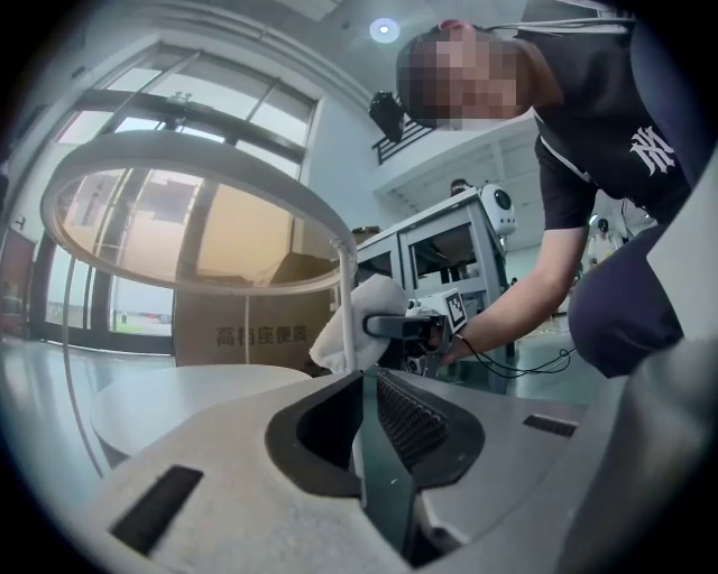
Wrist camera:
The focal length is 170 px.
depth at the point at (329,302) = 963 mm
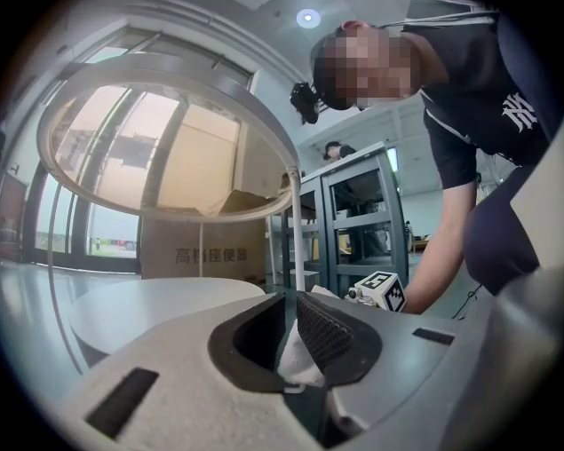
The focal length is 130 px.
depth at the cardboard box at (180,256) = 557 mm
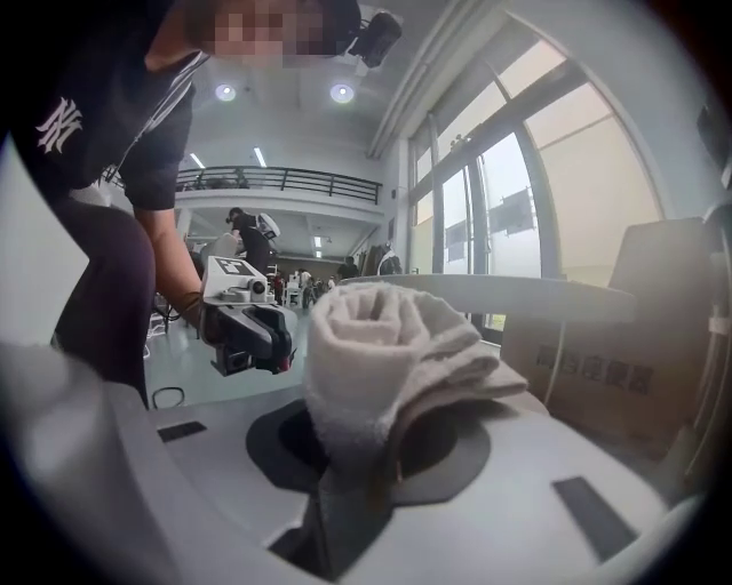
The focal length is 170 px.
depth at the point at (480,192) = 1806 mm
